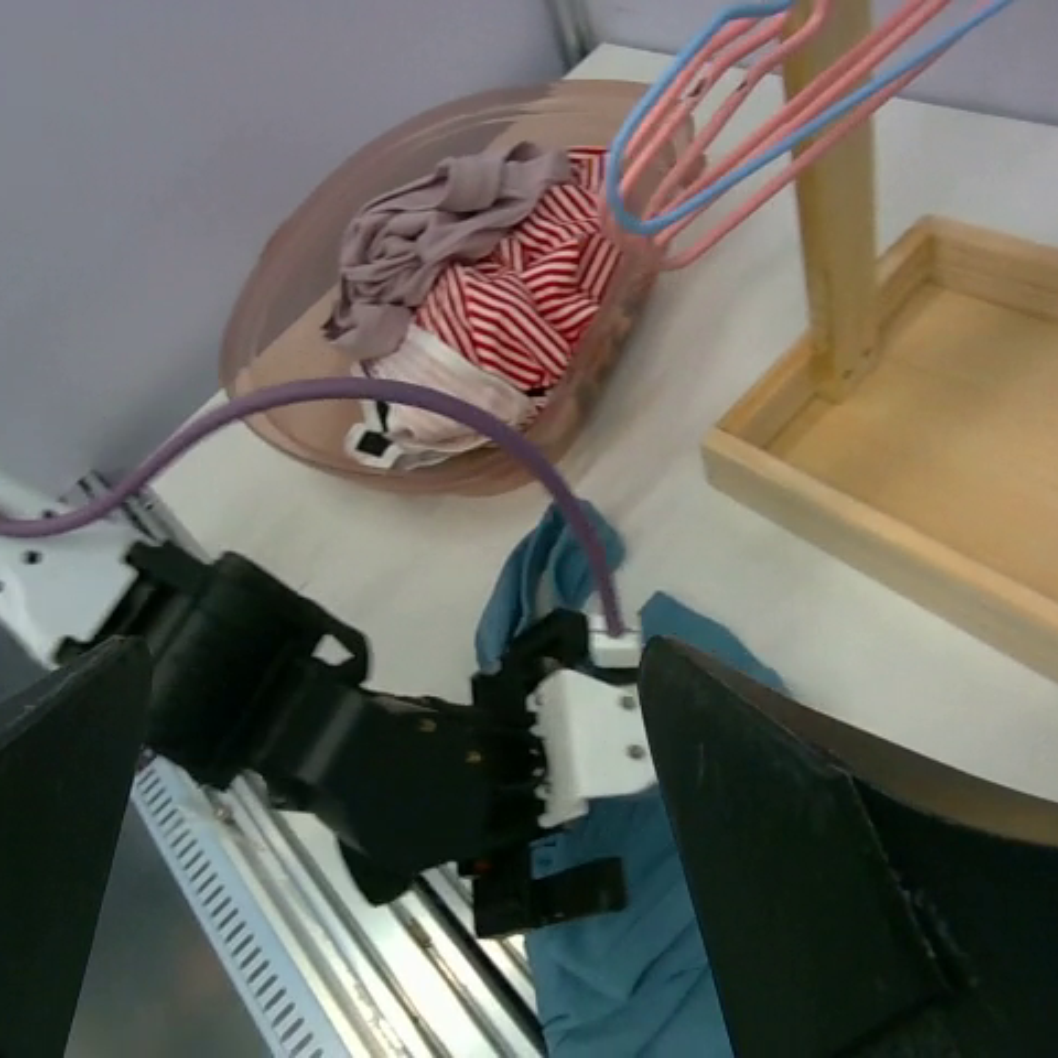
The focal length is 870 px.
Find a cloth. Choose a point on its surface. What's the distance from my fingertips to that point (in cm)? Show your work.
Where the fingertips would meet: pixel (393, 651), depth ~ 14.9 cm
Cloth: pixel (450, 214), depth ~ 67.7 cm
Forward = object depth - fingertip depth = 67.7 - 14.9 = 52.8 cm
Right of the fingertips ~ 3.9 cm
Down from the fingertips ~ -27.4 cm
Distance = sqrt(forward**2 + right**2 + down**2) = sqrt(52.8**2 + 3.9**2 + (-27.4)**2) = 59.6 cm
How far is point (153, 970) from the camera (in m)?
0.58
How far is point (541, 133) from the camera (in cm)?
78.5
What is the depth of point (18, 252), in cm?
75.8
